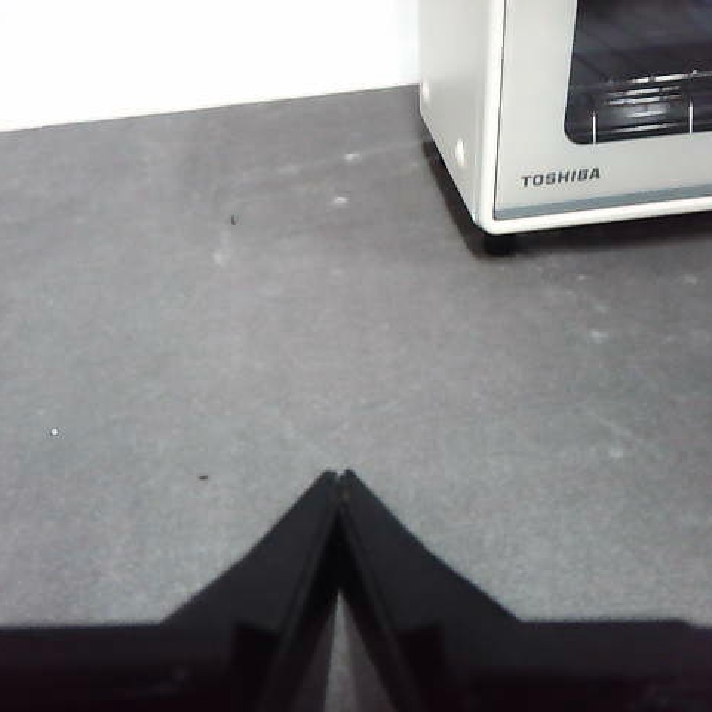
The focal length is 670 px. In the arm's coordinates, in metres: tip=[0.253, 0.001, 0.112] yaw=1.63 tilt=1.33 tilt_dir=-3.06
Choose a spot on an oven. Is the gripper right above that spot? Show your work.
Oven: at (625, 110)
Where the gripper would land: below the image
Offset right in the image ≈ 0.140 m
Offset up in the image ≈ 0.258 m
Image right, in the arm's axes = (cos(yaw), sin(yaw)) = (cos(1.63), sin(1.63)) = (-0.059, 0.998)
Image up, in the arm's axes = (-sin(yaw), cos(yaw)) = (-0.998, -0.059)
Move = offset right * image right + offset up * image up = 0.140 * (-0.059, 0.998) + 0.258 * (-0.998, -0.059) = (-0.266, 0.124) m
Target = tip + move = (0.253, 0.001) + (-0.266, 0.124) = (-0.013, 0.125) m
Distance to move = sqrt((-0.266)^2 + 0.124^2) = 0.293 m
Lined up (within 0.02 m)? 0.293 >= 0.02, so no
